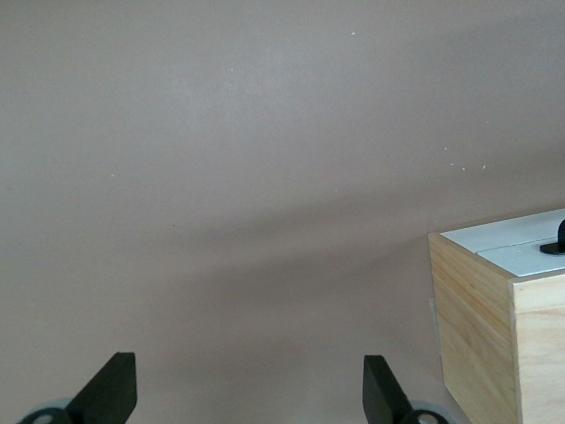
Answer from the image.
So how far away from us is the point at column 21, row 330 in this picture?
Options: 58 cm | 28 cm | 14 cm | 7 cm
58 cm
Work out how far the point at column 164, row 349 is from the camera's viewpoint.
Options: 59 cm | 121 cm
59 cm
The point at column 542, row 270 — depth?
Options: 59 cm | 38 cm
38 cm
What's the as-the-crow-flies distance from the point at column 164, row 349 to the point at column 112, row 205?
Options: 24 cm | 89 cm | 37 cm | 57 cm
24 cm
